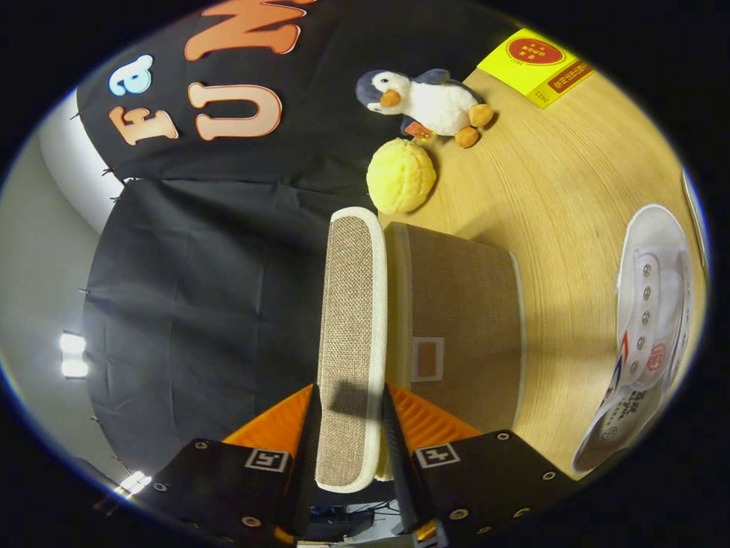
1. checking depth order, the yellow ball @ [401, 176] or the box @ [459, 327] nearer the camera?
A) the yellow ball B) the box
B)
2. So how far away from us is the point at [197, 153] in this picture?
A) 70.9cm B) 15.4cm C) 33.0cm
A)
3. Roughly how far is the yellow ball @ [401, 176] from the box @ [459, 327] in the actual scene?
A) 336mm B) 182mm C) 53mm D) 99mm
A)
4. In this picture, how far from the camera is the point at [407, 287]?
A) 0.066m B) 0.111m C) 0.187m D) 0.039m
C)
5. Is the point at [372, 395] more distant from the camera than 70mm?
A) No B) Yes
B)
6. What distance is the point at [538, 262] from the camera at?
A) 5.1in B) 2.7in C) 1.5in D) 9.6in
D)
